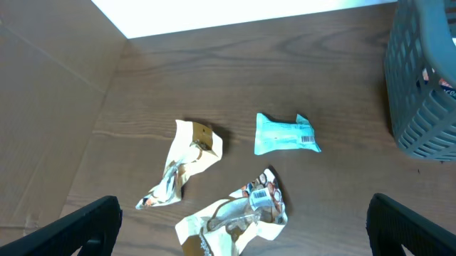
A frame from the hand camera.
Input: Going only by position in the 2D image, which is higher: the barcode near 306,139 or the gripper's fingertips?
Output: the barcode near 306,139
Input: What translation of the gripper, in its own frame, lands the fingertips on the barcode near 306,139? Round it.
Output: 14 cm to the right, 13 cm down, 30 cm forward
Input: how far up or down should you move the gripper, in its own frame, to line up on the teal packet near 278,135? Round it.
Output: 13 cm down
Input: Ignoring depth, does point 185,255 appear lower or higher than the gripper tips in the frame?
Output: lower
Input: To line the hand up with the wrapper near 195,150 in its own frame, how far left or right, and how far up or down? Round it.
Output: 7 cm to the left, 18 cm down
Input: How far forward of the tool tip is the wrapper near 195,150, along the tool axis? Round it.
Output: 34 cm
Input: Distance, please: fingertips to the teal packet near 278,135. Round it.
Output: 36 cm
